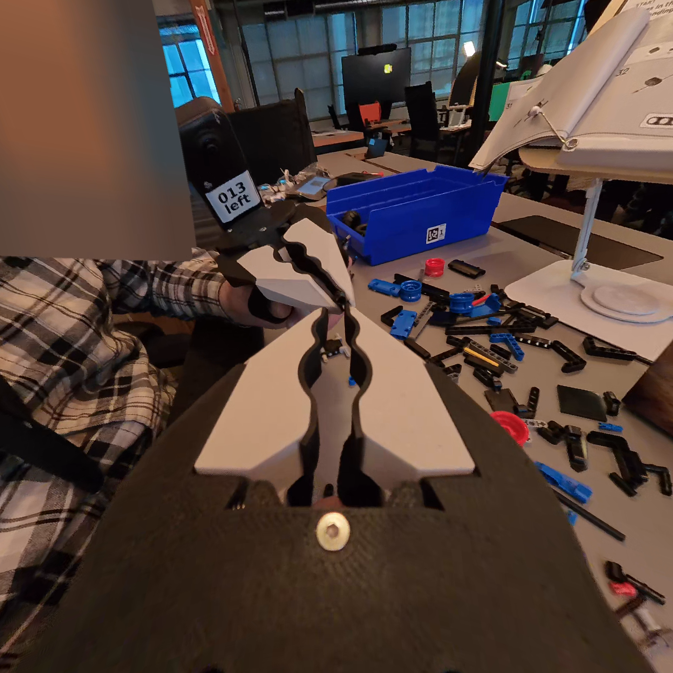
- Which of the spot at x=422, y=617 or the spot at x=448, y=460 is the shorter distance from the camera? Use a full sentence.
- Of the spot at x=422, y=617 and the spot at x=448, y=460, the shallower in depth is the spot at x=422, y=617.
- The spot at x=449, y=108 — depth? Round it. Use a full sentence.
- The range from the camera to the spot at x=449, y=108 is 271 cm.
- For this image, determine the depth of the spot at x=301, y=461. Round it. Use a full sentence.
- By my estimate, the spot at x=301, y=461 is 7 cm from the camera.
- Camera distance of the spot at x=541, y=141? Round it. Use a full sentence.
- Relative to the camera, the spot at x=541, y=141 sits at a depth of 33 cm.
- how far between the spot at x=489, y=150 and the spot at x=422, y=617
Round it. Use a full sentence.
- A string stretched from the spot at x=489, y=150 to the spot at x=422, y=617 would measure 56 cm.
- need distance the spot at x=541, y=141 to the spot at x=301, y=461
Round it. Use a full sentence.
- The spot at x=541, y=141 and the spot at x=301, y=461 sit about 44 cm from each other.
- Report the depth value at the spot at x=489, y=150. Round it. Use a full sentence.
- By my estimate, the spot at x=489, y=150 is 44 cm from the camera.
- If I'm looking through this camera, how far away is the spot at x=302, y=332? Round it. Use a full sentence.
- The spot at x=302, y=332 has a depth from the camera of 11 cm.
